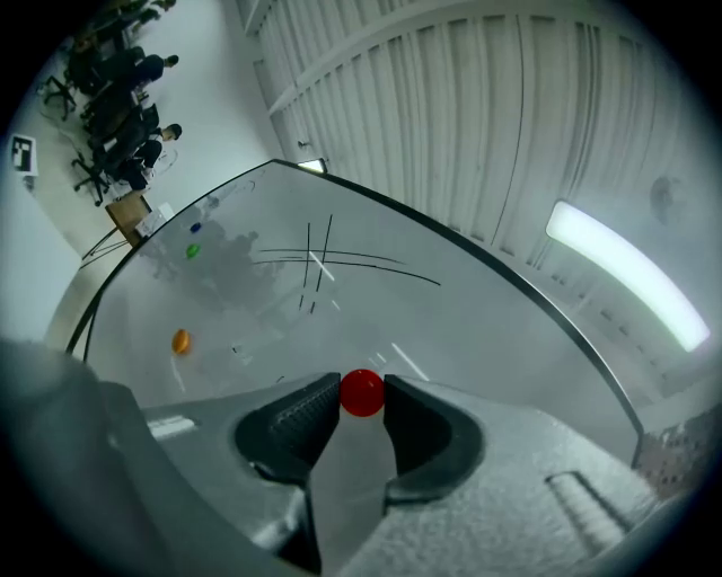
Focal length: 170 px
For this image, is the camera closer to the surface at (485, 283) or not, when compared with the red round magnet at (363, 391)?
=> No
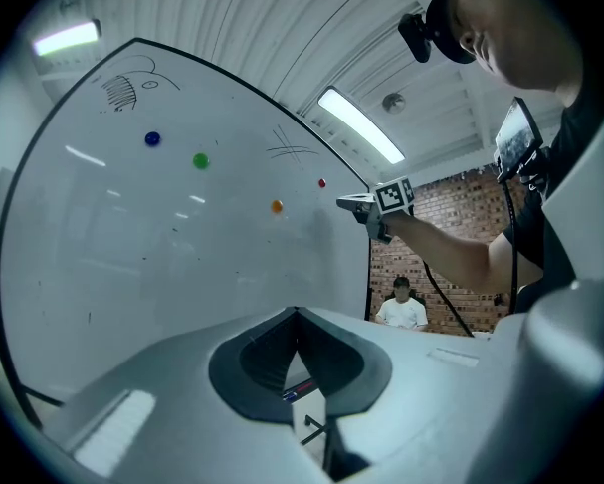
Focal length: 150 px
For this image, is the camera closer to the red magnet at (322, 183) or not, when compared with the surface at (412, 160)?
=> Yes
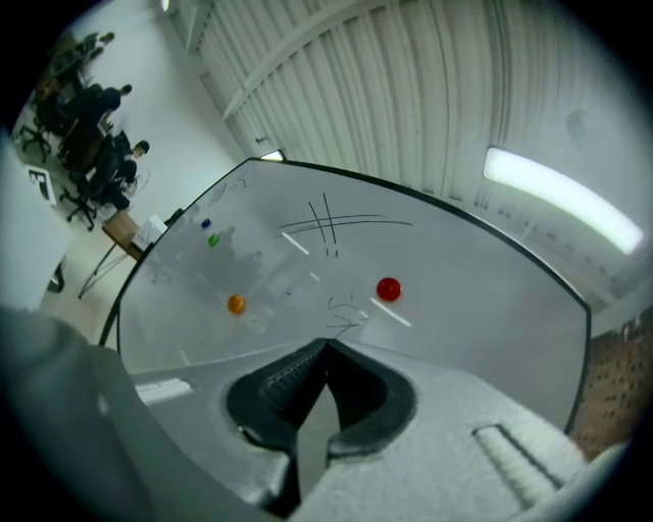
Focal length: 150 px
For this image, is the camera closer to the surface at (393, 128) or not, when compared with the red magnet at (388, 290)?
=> No
